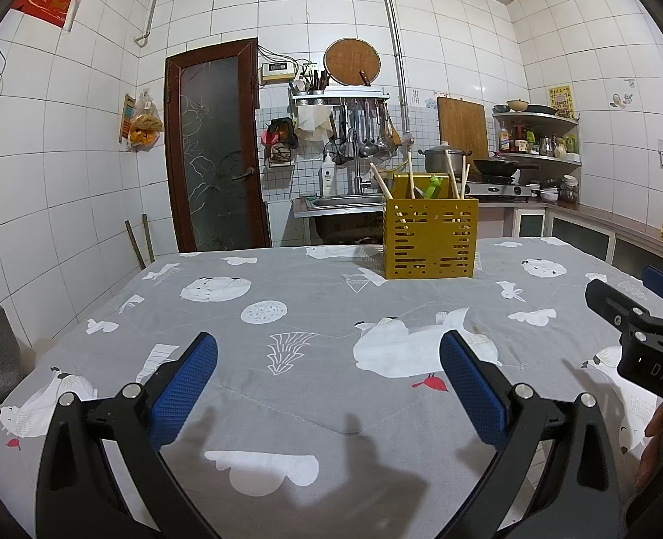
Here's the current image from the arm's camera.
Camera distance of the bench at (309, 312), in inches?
13.5 inches from the camera.
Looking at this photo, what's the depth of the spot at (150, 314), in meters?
The depth is 0.327 meters.
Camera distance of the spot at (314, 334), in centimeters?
That's 29.4 centimeters.
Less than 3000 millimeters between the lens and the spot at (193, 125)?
Yes
